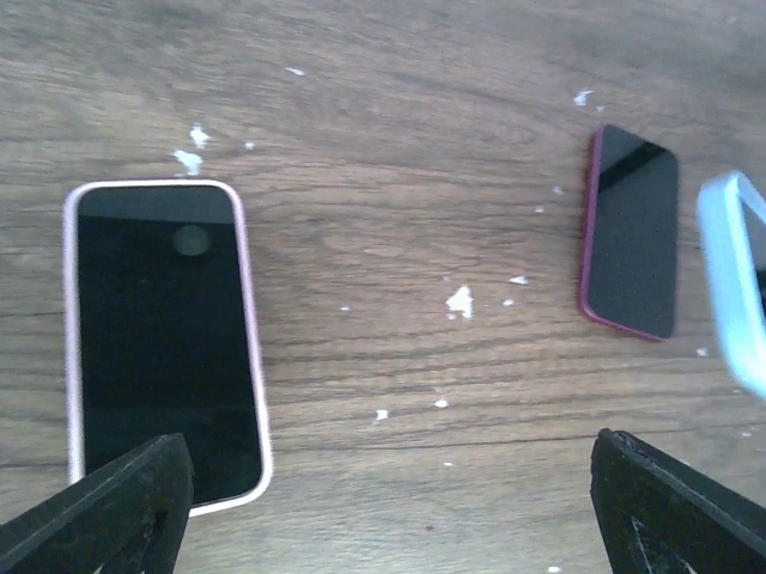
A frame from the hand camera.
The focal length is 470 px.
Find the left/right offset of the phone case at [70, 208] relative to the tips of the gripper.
That's 14.3 centimetres left.
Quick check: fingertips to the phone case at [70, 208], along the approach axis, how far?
Approximately 13.2 centimetres.
